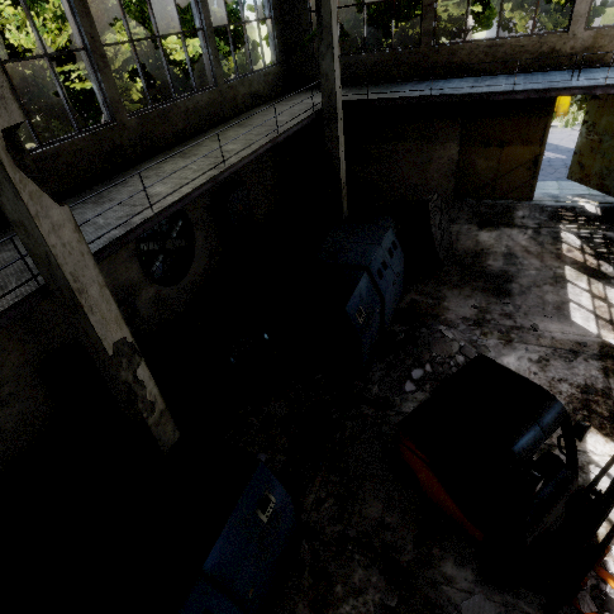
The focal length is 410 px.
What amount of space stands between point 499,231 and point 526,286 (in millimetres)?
3372

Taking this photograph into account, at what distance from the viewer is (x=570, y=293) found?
10.4 m

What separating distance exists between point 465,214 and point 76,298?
13.4 meters

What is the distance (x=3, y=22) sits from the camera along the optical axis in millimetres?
12695

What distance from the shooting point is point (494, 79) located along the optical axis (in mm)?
12886

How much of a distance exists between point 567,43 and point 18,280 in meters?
15.1

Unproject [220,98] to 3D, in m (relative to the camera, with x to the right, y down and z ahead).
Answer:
(-2.48, -5.95, 12.10)

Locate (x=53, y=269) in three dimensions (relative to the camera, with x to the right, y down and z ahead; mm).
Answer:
(-3053, -439, 4891)

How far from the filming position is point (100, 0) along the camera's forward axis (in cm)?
1496

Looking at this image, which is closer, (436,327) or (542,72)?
(436,327)

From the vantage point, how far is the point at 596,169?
1502cm

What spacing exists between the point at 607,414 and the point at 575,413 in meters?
0.52

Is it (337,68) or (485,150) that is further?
(485,150)

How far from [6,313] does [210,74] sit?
9591mm

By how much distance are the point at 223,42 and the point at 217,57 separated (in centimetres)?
1467

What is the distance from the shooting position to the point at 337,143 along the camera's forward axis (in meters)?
13.0

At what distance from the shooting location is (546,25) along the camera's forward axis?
30.8m

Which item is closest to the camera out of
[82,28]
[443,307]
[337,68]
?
[82,28]

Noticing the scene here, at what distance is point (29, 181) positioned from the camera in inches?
173

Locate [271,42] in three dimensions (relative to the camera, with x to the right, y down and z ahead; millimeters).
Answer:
(-1223, -9044, 14664)

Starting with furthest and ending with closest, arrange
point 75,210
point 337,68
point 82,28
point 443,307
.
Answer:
point 337,68 → point 443,307 → point 82,28 → point 75,210

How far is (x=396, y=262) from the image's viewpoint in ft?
33.8

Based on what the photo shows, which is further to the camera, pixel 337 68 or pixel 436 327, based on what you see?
pixel 337 68
